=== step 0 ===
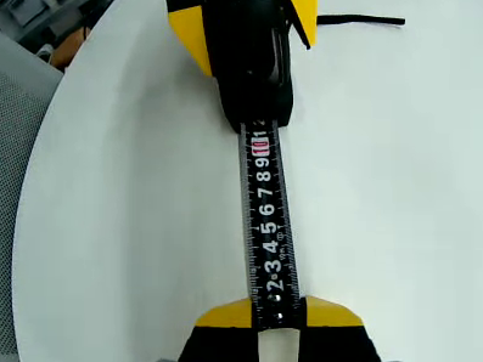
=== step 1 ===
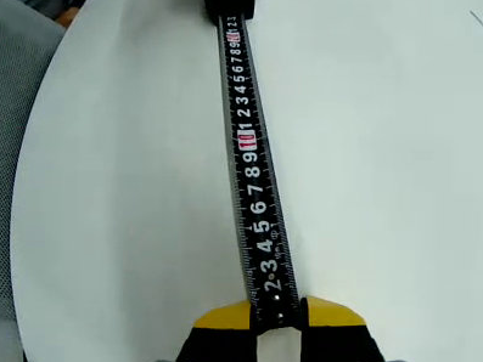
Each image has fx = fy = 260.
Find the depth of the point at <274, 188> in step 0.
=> 14.0 centimeters
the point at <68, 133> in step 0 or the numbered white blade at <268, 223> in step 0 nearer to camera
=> the numbered white blade at <268, 223> in step 0
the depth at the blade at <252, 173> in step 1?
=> 13.6 centimeters
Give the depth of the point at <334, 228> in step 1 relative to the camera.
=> 13.3 centimeters
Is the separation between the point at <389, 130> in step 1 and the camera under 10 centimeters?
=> no
